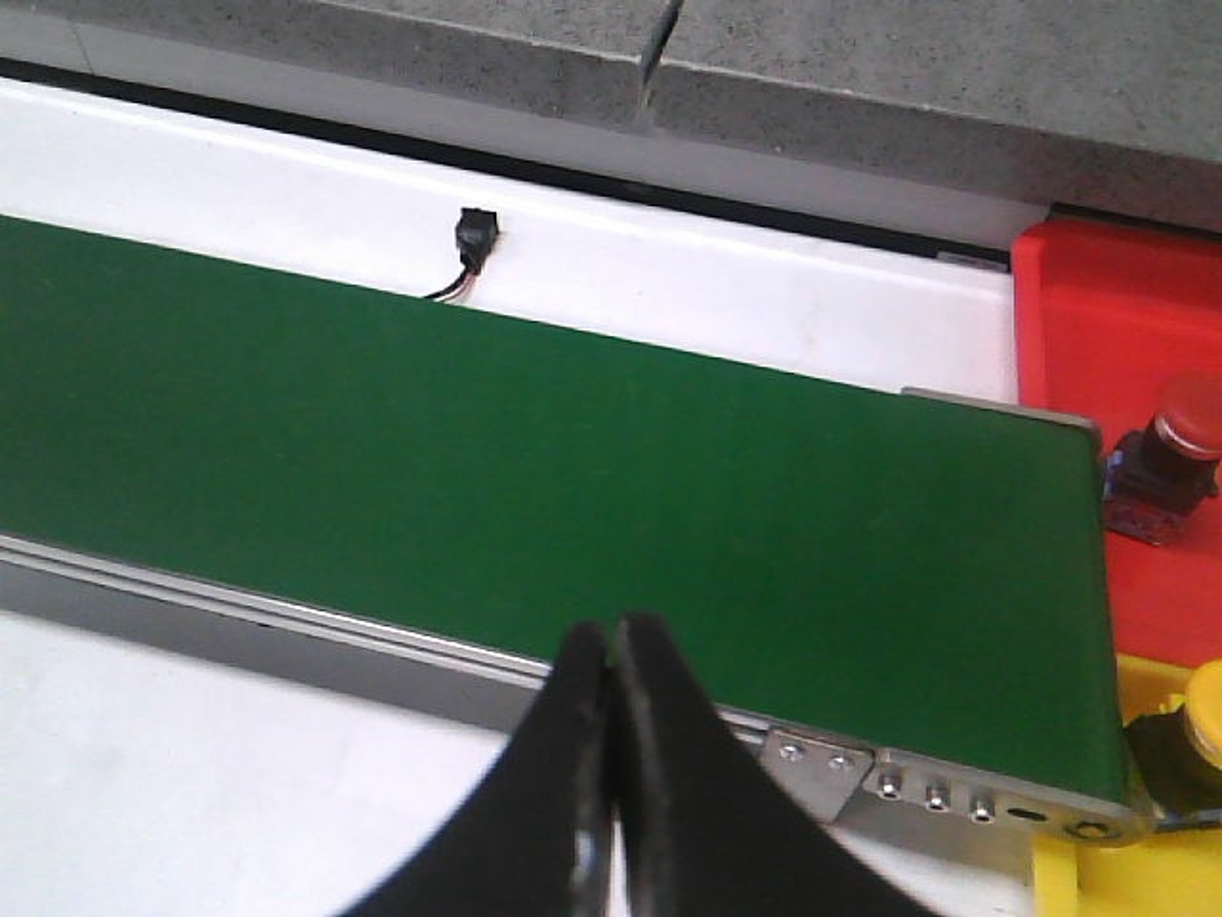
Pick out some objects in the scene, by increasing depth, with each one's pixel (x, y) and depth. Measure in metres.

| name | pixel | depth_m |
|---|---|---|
| green conveyor belt | [925, 575] | 0.320 |
| yellow bin | [1173, 874] | 0.330 |
| black cable connector | [476, 232] | 0.499 |

